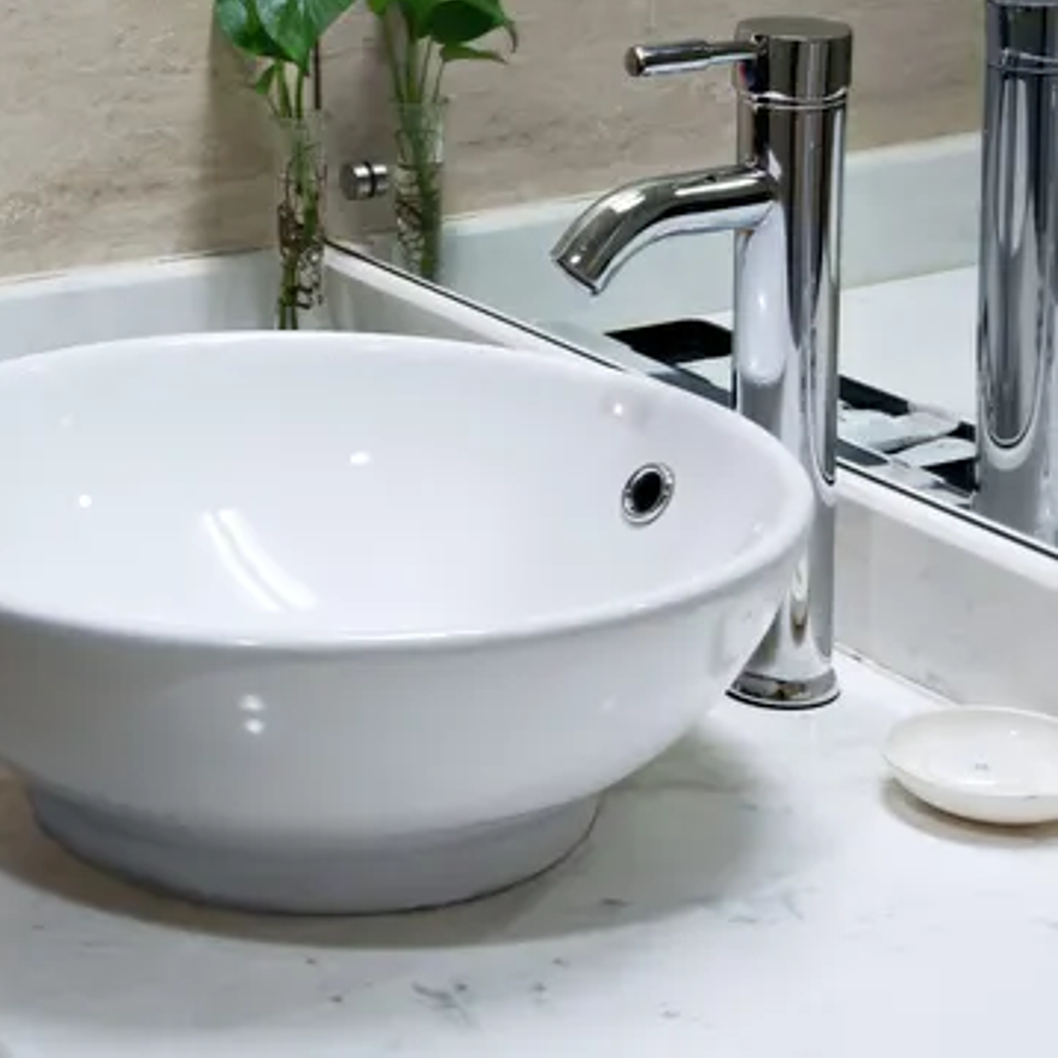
Of the glass vase at x=299, y=219 and the white ceramic vessel sink, nearest the camera position is the white ceramic vessel sink.
The sink basin rim sits 1.64 m from the camera.
The sink bowl interior appears at a camera distance of 2.01 m.
Seen from the camera, the spot at pixel x=496, y=708 lies at a depth of 1.66 m.
In this image, the depth of the spot at pixel x=584, y=22 is roughly 2.23 m.
As the crow flies, the white ceramic vessel sink at x=313, y=599 to the sink basin rim at x=310, y=643 is 0.34 m.
Straight-line distance, the sink bowl interior at x=310, y=487 to the glass vase at x=299, y=219: 0.38 m.
The image puts the spot at pixel x=808, y=873 at a depth of 1.76 m.
